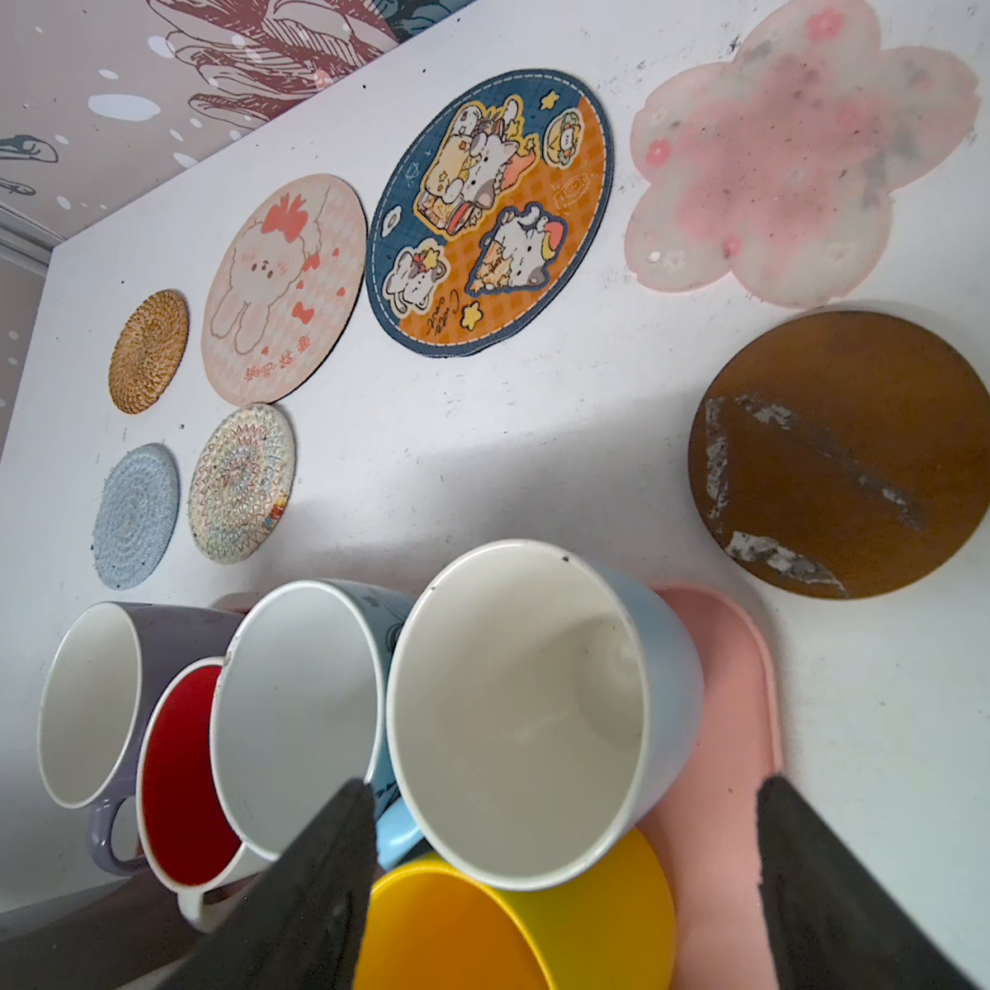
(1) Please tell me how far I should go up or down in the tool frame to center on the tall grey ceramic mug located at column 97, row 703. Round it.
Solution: 14 centimeters down
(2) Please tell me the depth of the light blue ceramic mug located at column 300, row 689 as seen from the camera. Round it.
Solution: around 22 centimeters
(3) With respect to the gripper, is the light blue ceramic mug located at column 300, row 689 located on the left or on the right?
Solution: left
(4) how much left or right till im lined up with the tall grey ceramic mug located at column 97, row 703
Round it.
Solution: 25 centimeters to the left
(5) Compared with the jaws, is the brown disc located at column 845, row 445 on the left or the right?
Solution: right
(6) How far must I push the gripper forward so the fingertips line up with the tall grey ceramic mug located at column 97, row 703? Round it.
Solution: around 15 centimeters
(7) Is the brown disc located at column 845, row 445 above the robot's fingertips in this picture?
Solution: yes
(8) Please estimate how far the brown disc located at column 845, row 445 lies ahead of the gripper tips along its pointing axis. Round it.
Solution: around 14 centimeters
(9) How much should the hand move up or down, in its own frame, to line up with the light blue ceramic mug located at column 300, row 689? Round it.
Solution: 8 centimeters down
